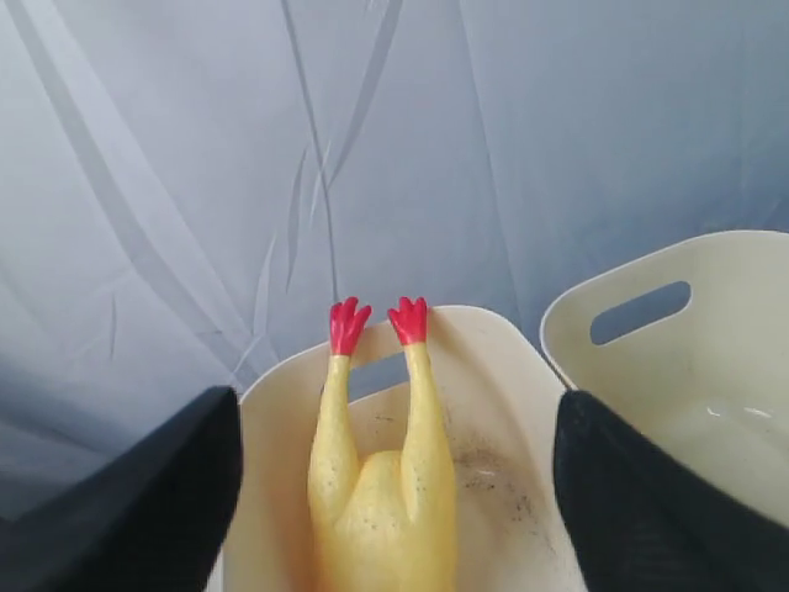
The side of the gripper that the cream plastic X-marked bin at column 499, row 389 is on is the right.
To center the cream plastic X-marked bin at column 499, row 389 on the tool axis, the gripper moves 66 millimetres to the right and 136 millimetres down.
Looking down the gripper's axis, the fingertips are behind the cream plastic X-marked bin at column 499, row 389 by 234 millimetres.
